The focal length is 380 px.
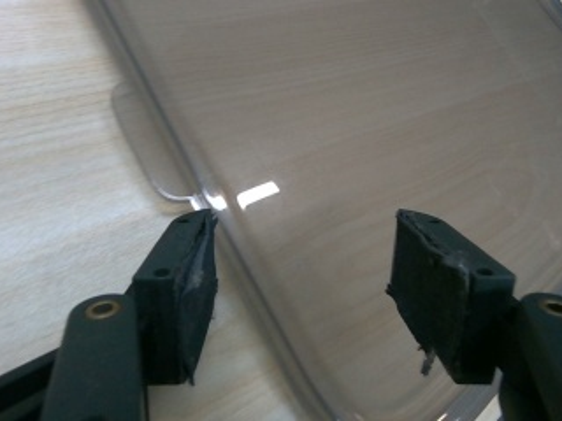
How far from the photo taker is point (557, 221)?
18.5 centimetres

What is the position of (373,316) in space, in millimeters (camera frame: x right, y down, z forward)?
(30, 35, 126)

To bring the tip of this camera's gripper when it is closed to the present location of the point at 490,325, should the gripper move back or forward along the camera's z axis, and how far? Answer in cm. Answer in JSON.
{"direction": "back", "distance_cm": 4.5}

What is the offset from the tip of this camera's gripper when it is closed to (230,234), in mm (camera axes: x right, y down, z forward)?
(-23, 0, 3)

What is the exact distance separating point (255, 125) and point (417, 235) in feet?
0.245

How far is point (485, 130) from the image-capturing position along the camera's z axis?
0.631ft

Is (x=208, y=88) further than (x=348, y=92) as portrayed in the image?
No

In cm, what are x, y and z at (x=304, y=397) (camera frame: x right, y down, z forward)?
(0.7, 5.2, 10.6)

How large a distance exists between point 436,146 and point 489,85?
70 millimetres

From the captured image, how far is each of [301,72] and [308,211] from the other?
6.2 cm

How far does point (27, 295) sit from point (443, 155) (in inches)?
6.43

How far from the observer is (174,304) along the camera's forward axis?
0.213 feet

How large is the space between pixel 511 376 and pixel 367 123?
11.5cm

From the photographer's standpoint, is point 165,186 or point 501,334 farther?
point 165,186

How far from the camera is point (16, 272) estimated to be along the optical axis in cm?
9.2

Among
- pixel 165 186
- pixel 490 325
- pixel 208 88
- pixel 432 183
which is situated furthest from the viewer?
pixel 432 183

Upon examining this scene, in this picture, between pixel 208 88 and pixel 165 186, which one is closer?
pixel 165 186

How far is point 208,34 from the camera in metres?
0.146

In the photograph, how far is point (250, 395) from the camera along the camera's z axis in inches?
3.98

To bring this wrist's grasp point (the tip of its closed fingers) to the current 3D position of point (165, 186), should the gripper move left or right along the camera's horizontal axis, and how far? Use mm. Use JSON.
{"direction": "left", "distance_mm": 43}

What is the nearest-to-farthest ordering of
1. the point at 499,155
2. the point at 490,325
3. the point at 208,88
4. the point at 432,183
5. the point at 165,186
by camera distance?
the point at 490,325 < the point at 165,186 < the point at 208,88 < the point at 432,183 < the point at 499,155

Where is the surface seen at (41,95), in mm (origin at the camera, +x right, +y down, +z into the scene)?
(-71, -34, 112)

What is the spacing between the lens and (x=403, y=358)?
124 mm

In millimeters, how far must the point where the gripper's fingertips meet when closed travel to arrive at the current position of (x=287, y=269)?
14

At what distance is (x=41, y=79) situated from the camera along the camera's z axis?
0.372 feet

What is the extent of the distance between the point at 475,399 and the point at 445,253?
0.223 ft

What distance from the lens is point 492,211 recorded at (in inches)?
6.70
